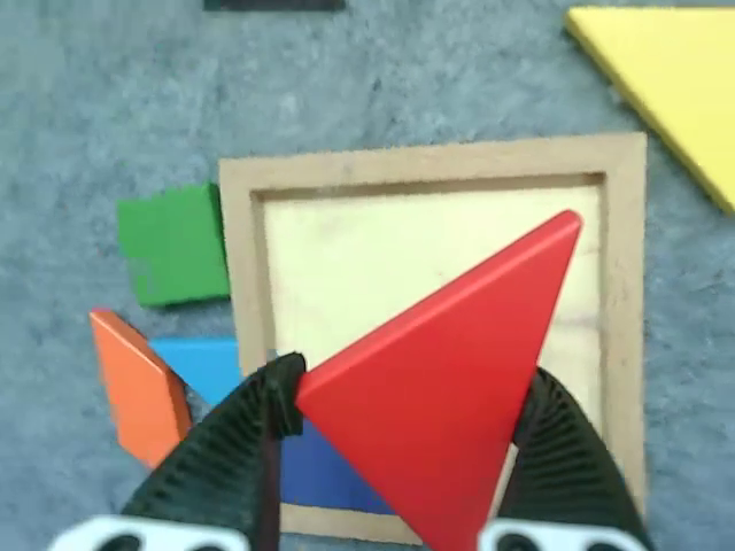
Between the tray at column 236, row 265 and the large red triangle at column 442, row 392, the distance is 0.086 m.
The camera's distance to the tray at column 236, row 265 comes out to 0.164 m.
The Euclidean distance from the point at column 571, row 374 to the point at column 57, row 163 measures 0.187 m.
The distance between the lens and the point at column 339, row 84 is 0.158 m.
